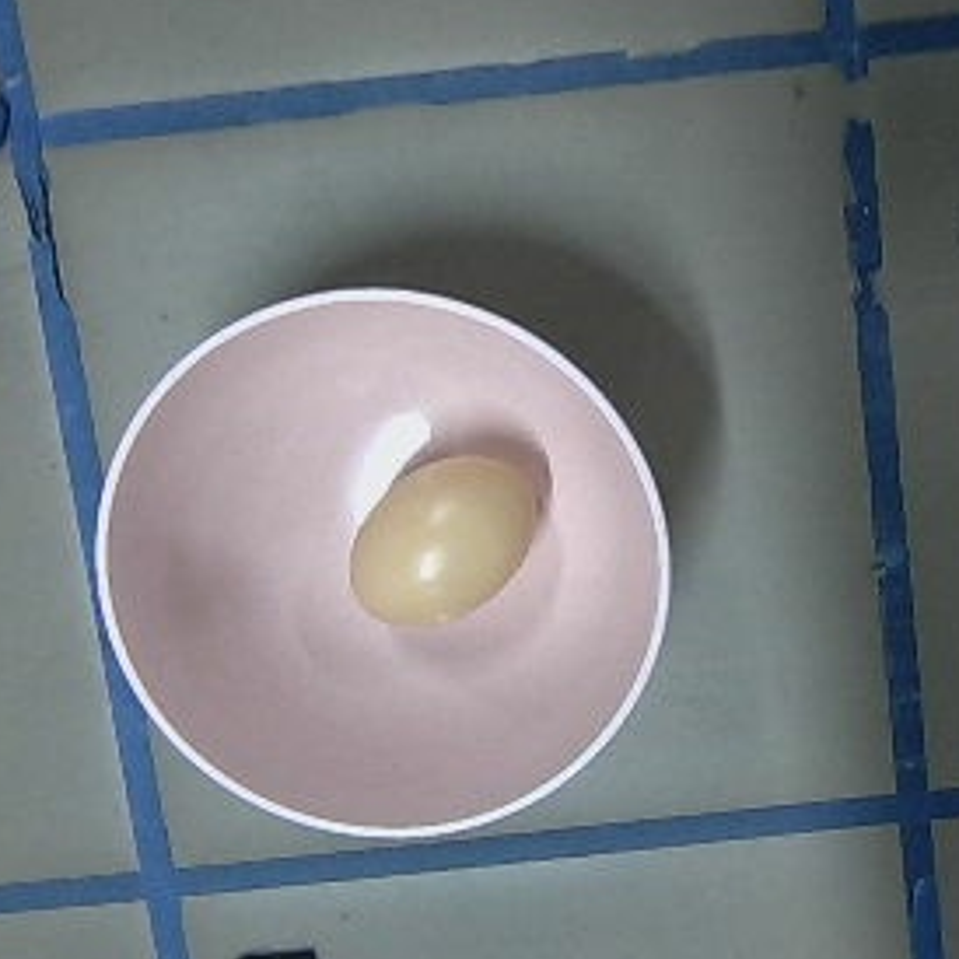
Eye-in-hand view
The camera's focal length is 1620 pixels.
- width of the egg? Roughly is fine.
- around 5 cm
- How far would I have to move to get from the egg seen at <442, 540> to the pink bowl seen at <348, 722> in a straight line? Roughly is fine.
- around 7 cm
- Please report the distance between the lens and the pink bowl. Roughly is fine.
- around 47 cm
